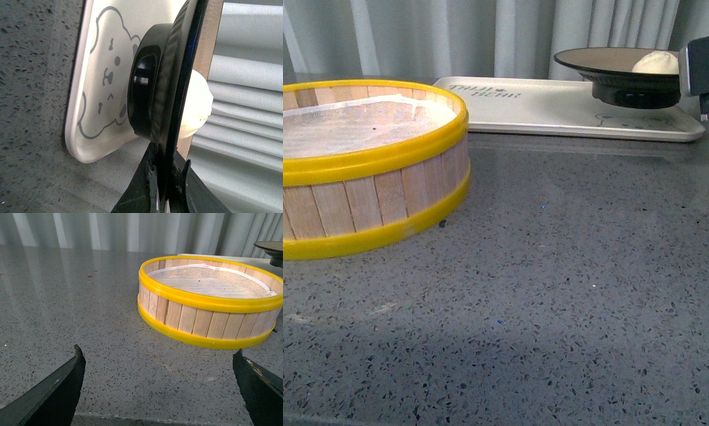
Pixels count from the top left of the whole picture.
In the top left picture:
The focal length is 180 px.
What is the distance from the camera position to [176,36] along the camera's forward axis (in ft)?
0.252

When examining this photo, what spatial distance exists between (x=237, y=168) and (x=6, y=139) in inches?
16.33

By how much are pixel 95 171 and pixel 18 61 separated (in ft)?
0.437

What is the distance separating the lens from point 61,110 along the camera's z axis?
119mm

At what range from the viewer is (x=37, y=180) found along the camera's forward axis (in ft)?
0.373

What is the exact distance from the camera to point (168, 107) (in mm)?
71

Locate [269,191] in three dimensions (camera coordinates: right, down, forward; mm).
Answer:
(249, 162, 340)

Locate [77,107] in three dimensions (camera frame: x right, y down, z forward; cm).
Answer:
(-4.2, -0.1, 11.4)

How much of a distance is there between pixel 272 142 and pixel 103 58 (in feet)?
1.134

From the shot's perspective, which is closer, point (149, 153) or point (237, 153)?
point (149, 153)

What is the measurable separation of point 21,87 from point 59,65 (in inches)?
1.09

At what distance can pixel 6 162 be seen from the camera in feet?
0.300

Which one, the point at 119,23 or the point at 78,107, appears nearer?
the point at 78,107

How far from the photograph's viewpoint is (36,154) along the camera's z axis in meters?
0.109

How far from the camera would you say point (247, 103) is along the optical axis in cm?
33.6

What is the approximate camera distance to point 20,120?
94 mm

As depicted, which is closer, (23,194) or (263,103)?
(23,194)
